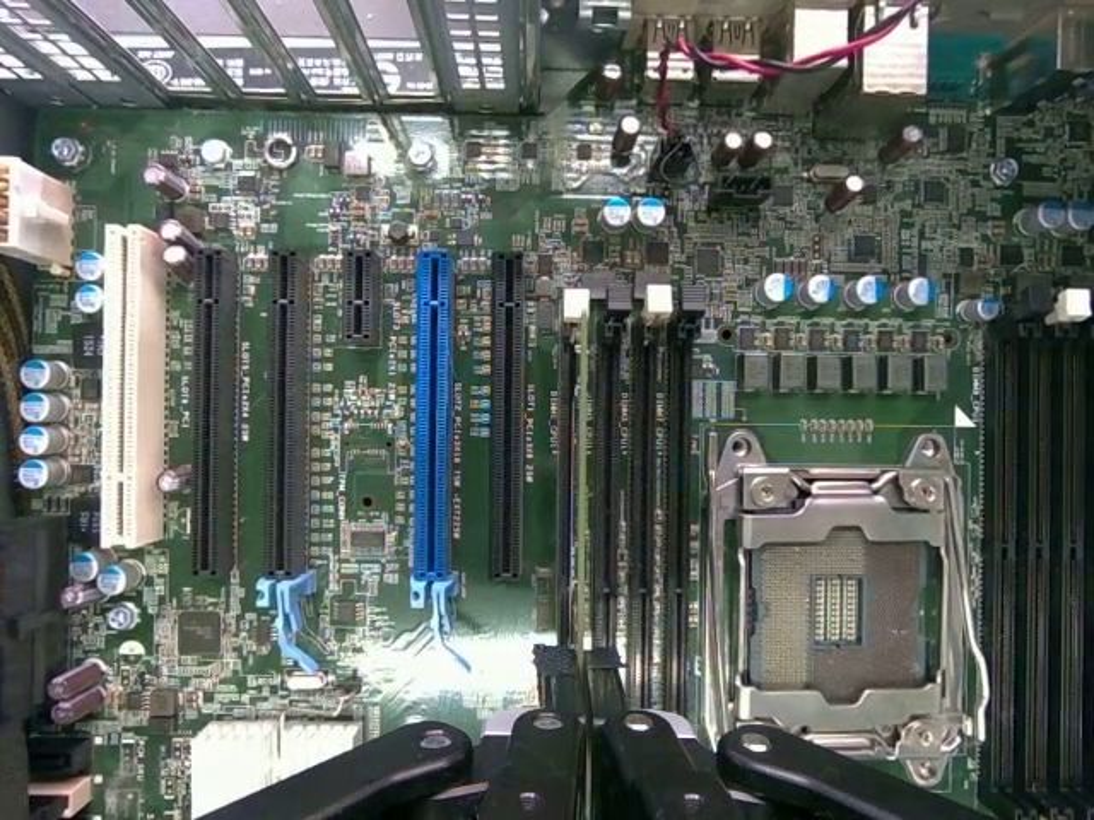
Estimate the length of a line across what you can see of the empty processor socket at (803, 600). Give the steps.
Real span ≈ 7.5 cm
Edge pixels: (704, 598), (957, 605)
Span in the image = √((957 − 704)² + (605 − 598)²) = 253 px
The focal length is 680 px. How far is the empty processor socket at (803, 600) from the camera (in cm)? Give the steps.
Depth = focal length × real span / span in the image = 680 × 7.5 / 253 = 20.2 cm
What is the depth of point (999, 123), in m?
0.200
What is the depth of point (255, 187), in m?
0.194
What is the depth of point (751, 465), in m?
0.194
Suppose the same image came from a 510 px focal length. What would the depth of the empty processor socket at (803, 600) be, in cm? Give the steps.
Depth = focal length × real span / span in the image = 510 × 7.5 / 253 = 15.1 cm
